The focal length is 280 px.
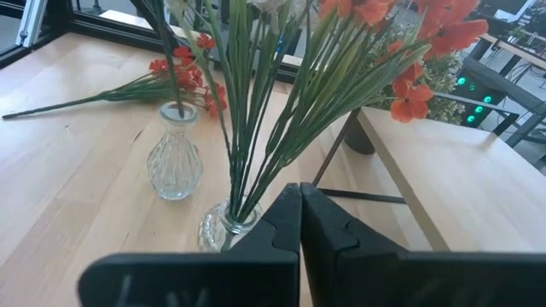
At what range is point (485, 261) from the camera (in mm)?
34

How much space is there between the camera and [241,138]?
173 mm

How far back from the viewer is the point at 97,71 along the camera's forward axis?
1.570ft

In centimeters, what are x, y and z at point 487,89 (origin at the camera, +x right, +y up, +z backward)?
(224.3, 65.8, -286.1)

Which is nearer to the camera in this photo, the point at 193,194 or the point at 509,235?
the point at 509,235

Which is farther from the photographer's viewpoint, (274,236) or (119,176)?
(119,176)

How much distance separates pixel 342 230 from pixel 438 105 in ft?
1.325

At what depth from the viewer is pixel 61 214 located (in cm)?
27.6

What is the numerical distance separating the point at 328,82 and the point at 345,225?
0.120 metres

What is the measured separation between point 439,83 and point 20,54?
0.652 m

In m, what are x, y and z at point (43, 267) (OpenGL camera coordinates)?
(-0.198, -0.100, -0.238)

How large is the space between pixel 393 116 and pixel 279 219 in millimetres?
206

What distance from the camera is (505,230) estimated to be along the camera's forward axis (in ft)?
0.677

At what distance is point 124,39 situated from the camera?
0.575 metres

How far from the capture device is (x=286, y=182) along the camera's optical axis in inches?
15.66

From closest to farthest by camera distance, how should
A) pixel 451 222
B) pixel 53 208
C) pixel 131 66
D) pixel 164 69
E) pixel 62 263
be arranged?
pixel 451 222, pixel 62 263, pixel 53 208, pixel 164 69, pixel 131 66

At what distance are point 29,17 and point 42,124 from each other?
10.43 inches

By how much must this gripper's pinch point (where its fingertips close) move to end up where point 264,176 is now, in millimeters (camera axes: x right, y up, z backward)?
(-16, 1, -93)

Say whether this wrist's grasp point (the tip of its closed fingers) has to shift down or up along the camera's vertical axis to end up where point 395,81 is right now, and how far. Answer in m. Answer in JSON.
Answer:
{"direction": "up", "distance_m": 0.067}

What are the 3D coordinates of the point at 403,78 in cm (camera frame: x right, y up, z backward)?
(9.0, 5.0, -18.9)

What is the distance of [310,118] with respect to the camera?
18.2 cm

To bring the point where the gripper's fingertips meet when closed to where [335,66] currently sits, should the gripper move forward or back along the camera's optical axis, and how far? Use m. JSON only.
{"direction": "forward", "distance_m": 0.058}

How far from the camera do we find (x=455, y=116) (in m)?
0.398

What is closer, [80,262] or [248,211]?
[248,211]

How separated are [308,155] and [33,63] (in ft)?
1.550

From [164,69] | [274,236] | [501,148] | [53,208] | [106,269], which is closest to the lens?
[106,269]

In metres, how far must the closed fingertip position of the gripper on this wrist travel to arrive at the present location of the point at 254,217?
0.115
